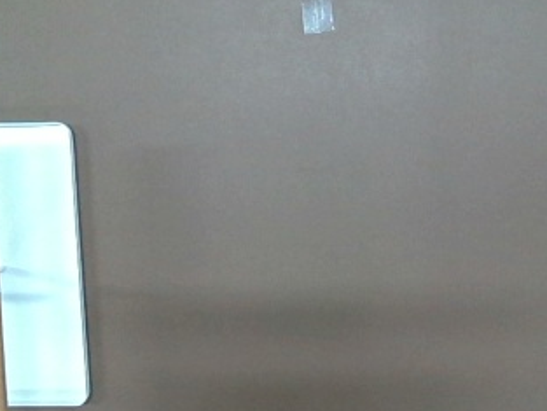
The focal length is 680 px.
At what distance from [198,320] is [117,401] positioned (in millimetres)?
102

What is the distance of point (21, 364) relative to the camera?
0.59m

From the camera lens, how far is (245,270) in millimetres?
566

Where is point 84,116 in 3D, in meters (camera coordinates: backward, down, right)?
(-0.567, -0.072, -0.154)

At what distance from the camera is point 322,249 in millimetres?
559

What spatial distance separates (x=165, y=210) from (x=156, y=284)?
0.06m

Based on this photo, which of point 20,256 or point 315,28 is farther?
point 20,256

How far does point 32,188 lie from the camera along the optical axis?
1.882 ft

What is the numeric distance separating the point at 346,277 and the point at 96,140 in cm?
23.4

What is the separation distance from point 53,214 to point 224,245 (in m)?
0.14

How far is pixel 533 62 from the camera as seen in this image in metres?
0.53

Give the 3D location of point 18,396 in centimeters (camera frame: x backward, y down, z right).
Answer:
(-58.8, 16.4, -21.9)

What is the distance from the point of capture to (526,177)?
1.767 ft

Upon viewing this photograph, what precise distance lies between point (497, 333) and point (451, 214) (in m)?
0.11

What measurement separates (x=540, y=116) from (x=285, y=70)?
20.8cm

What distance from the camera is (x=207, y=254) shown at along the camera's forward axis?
0.57m

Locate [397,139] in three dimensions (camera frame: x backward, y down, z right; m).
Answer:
(-0.546, -0.053, 0.100)

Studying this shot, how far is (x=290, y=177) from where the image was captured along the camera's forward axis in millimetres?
556

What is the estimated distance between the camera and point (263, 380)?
0.57 metres
